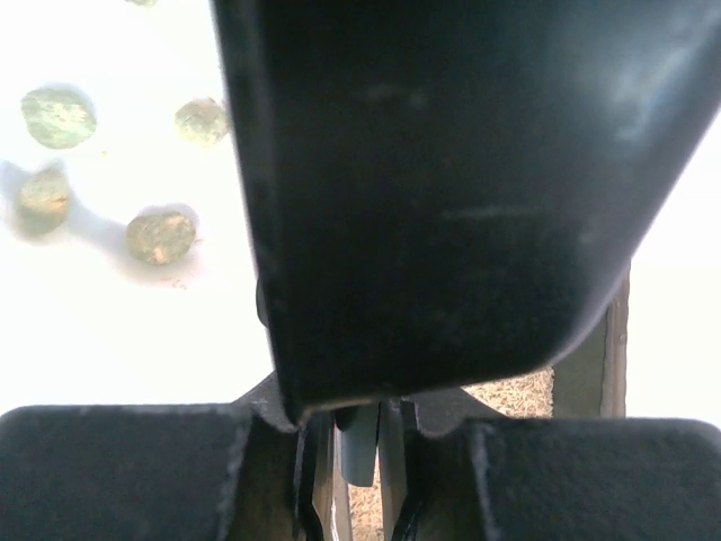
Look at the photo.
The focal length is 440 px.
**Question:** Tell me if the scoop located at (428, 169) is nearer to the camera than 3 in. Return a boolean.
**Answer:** True

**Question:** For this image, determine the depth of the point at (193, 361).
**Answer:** 10.9 in.

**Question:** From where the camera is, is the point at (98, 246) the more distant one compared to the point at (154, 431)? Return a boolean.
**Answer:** True

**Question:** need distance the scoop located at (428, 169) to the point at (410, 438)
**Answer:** 1.5 in.

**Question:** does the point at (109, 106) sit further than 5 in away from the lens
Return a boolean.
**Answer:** True

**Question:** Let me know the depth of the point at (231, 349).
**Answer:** 11.3 in.

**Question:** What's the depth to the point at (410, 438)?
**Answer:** 2.4 in.

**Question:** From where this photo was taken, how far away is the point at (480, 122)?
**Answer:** 1.6 in.

